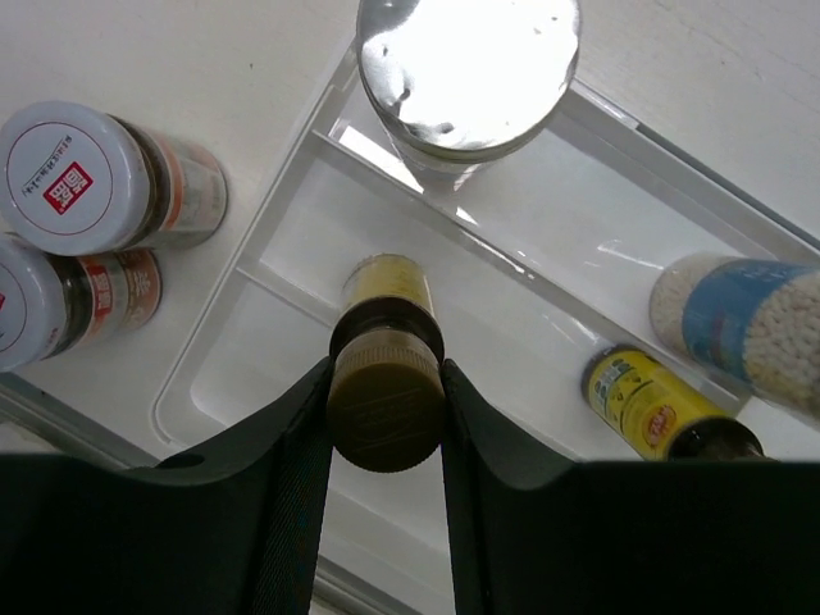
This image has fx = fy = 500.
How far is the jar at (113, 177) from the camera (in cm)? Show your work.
True size: about 5.4 cm
Edges: (113, 117), (113, 250)
Size in the image = 250 - 117 = 133 px
Distance from the camera = focal length * true size / size in the image = 500 * 5.4 / 133 = 20.3 cm
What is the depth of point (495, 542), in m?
0.06
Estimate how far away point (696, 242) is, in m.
0.28
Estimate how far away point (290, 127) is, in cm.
28.4
